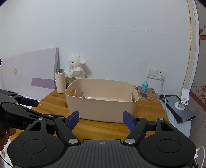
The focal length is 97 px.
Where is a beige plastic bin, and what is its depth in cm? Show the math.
Position in the image: (103, 109)
Endpoints: (65, 96), (136, 104)
Span in the image = sqrt((136 - 65)^2 + (104 - 96)^2) = 71 px
True span: about 27.1 cm
Depth = focal length * true span / span in the image = 97 * 27.1 / 71 = 37.0 cm
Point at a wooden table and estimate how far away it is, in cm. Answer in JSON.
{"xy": [103, 130], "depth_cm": 35.5}
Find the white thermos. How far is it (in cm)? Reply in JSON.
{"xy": [59, 81], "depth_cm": 55.7}
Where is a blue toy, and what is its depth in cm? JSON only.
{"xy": [144, 86], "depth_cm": 67.9}
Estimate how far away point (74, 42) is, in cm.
71.6
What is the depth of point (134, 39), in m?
0.623
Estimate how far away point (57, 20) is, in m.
0.638
